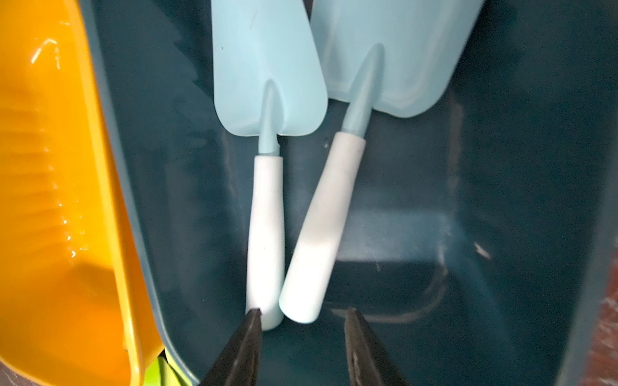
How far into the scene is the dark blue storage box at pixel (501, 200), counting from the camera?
approx. 9.0 centimetres
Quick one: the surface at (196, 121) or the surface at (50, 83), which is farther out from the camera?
the surface at (50, 83)
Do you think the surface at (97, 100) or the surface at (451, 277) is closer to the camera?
the surface at (97, 100)
